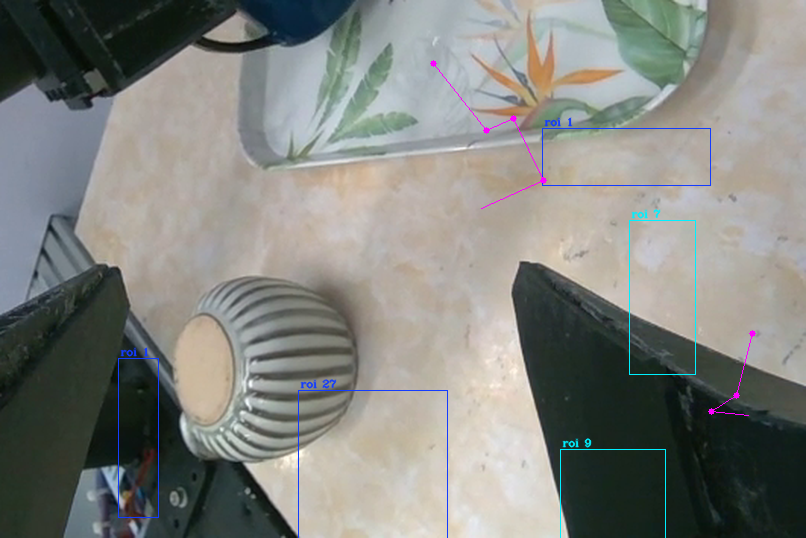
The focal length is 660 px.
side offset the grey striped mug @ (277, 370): left by 2.6cm
